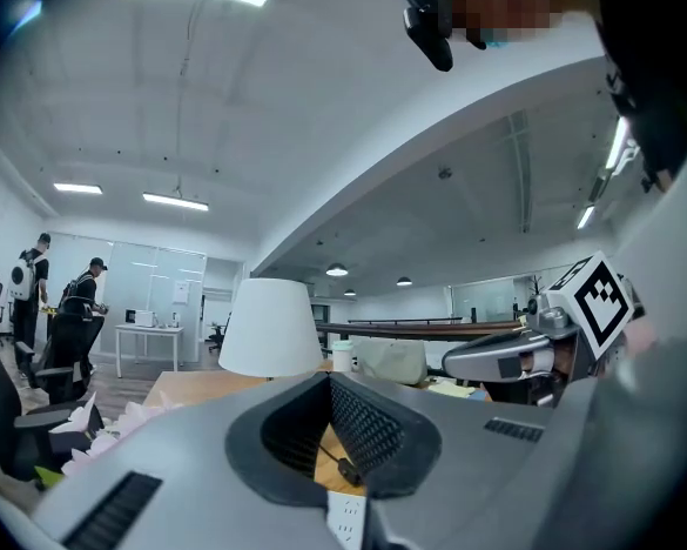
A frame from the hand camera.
How much larger is the depth of point (268, 214) than that of point (288, 242)? In centimetres, please.

Compared with point (288, 242), point (268, 214) is farther from the lens by 128 centimeters.

what is distance of point (190, 213) to the camera
In centimetres, please.

Point (190, 213) sits 314 centimeters from the camera.

Seen from the camera, which is farther off, point (194, 274) or point (285, 147)?

Of point (194, 274) and point (285, 147), the more distant from the viewpoint is point (194, 274).

Work out how far point (202, 175) is from the camera's viewpoint. In centimetres, please.

From where the picture was taken, point (202, 175) is about 264 centimeters away.

How far away from the viewer does point (276, 247) sit? In centimetres, please.

The depth of point (276, 247) is 277 centimeters.

